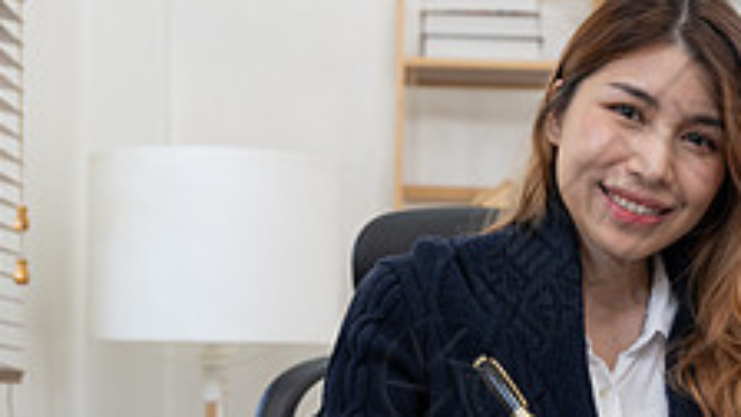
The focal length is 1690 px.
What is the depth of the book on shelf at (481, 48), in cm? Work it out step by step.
Edges: (419, 46), (544, 48)
Real size ≈ 24.3 cm
Size in pixels = √((544 - 419)² + (48 - 46)²) = 125 px
Distance from the camera = focal length × real size / size in pixels = 1690 × 24.3 / 125 = 328.5 cm
